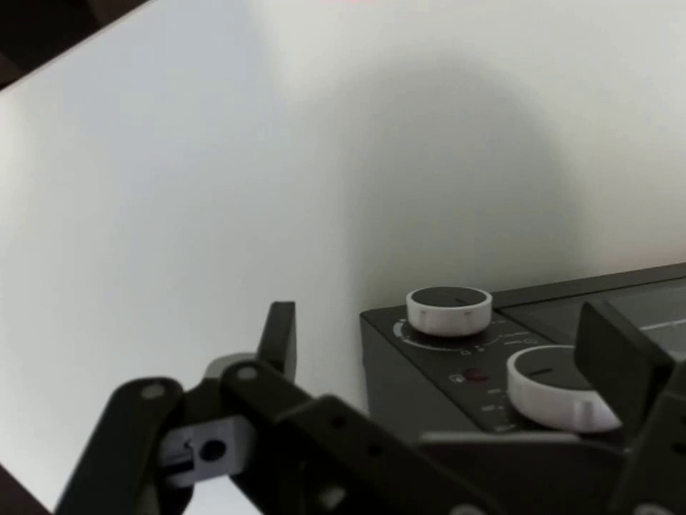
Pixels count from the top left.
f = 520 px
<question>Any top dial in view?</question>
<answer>Yes</answer>
